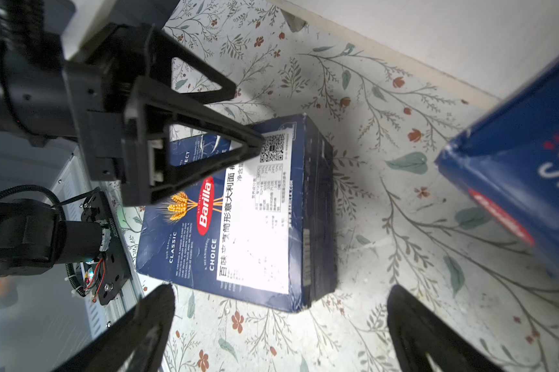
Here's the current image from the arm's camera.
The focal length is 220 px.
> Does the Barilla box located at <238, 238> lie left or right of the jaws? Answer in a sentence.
To bring the tool in line with the Barilla box located at <238, 238>, nudge it left.
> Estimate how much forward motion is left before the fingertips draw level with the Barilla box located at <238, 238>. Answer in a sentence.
Looking down the gripper's axis, the fingertips are behind the Barilla box located at <238, 238> by 2.9 inches.
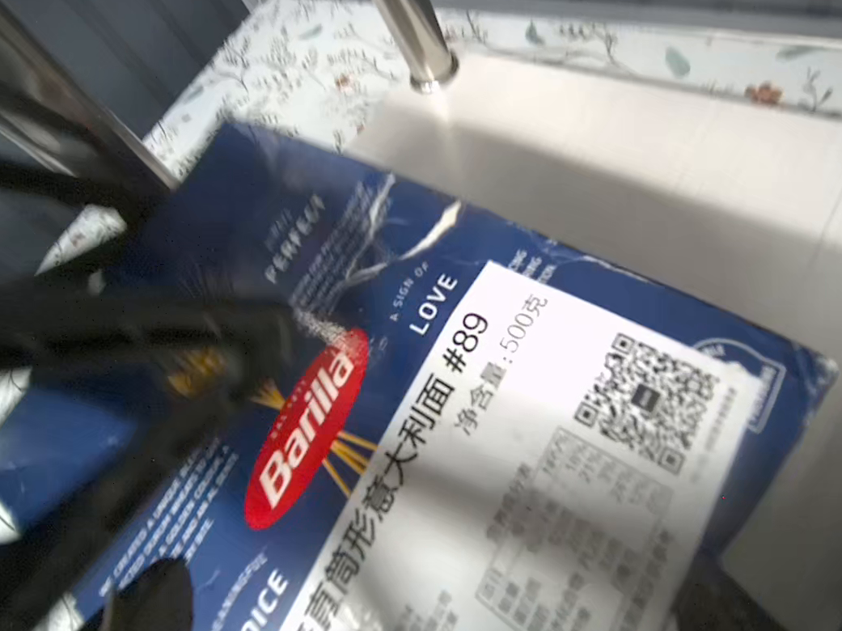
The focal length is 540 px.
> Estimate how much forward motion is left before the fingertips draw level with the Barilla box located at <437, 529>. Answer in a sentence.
Looking down the gripper's axis, the fingertips are behind the Barilla box located at <437, 529> by 0.7 inches.
